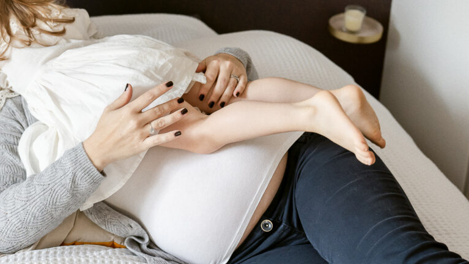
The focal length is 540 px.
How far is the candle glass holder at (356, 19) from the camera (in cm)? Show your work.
Endpoints: (354, 4), (354, 33)
Real size ~ 10.7 cm
Size in pixels = 33 - 4 = 29 px
Depth = focal length * real size / size in pixels = 540 * 10.7 / 29 = 199.2 cm
